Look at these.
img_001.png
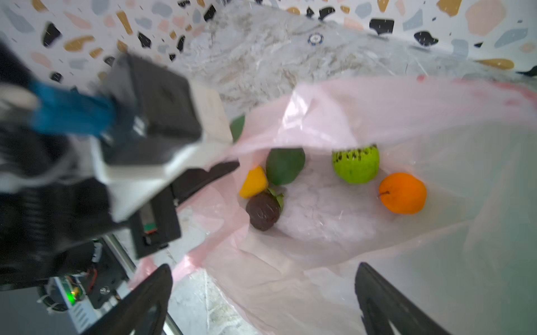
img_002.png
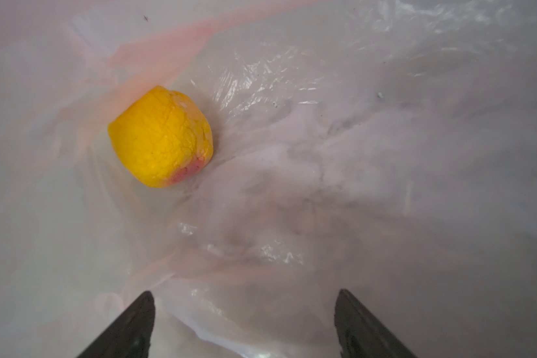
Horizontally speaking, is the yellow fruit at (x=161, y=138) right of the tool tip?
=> nope
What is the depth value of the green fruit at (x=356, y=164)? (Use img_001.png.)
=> The depth of the green fruit at (x=356, y=164) is 0.292 meters.
